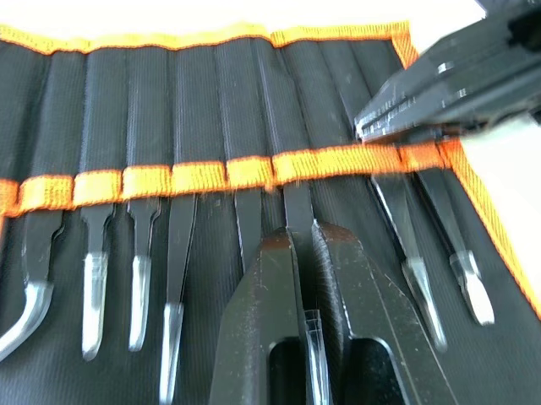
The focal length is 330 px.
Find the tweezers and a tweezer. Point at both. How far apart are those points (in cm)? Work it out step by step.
Tweezers: pixel (140, 253), depth ≈ 9.6 cm
Tweezer: pixel (298, 221), depth ≈ 10.6 cm
Gap in the image plane ≈ 4.7 cm
Depth gap = 10.6 - 9.6 = 1.0 cm
Total distance = √(gap in the image plane² + depth gap²) = √(4.7² + 1.0²) = 4.8 cm
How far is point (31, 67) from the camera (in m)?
0.12
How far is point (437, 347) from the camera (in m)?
0.10
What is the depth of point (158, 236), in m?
0.10
